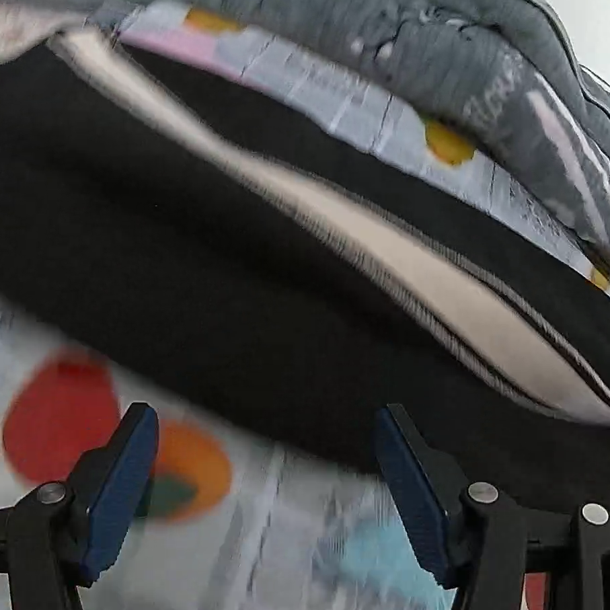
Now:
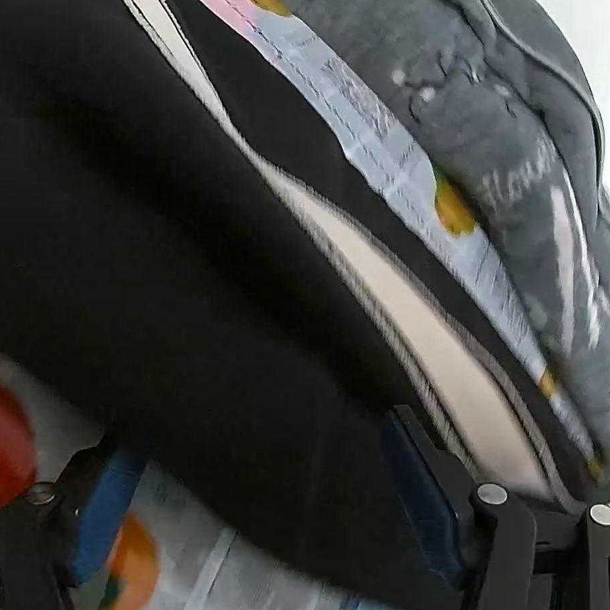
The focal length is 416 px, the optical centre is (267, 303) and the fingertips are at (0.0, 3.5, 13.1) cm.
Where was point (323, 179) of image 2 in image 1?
[312, 160]
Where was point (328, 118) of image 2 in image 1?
[301, 106]
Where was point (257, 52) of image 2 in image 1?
[219, 77]
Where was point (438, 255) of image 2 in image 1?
[445, 189]
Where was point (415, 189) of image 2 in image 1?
[404, 138]
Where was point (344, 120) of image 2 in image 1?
[317, 102]
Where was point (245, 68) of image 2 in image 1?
[214, 95]
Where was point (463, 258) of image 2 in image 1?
[470, 184]
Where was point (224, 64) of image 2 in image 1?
[195, 99]
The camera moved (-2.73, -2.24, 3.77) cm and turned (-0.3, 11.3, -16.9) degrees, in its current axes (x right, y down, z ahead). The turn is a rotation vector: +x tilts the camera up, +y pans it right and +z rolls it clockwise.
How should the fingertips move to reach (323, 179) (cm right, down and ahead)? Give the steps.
Match in image 1: (312, 160)
Lens distortion: small
Corrected for the turn = (312, 160) rotated by (0.3, -11.3, 16.9) degrees = (271, 166)
Disparity in x = 271 - 323 = -52 px
Pixels from centre = 271 - 267 = 4 px
Depth = (focal length * move right - pixels from centre * move ahead) / disparity = (416 * (-2.73) - 4 * 3.77) / (-52) = (-1135.68 - 15.08) / (-52) = -1150.76 / (-52) = 22.1 cm
Right of the camera: about 3.2 cm
Down from the camera: about -6.8 cm
From the fingertips = (right, down, depth) - fingertips = (3.2, -6.8, 22.1) - (0.0, 3.5, 13.1) = (3.2, -10.3, 9.0) cm
If I closed now, would that point be between the fingertips? no
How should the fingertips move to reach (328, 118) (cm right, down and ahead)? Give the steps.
Match in image 1: (301, 106)
Lens distortion: too large to triangulate
Depth by eye: about 27.3 cm
Right of the camera: about 4.4 cm
Down from the camera: about -13.2 cm
From the fingertips = (right, down, depth) - fingertips = (4.4, -13.2, 27.3) - (0.0, 3.5, 13.1) = (4.4, -16.7, 14.2) cm
If I closed now, would that point be between the fingertips? no
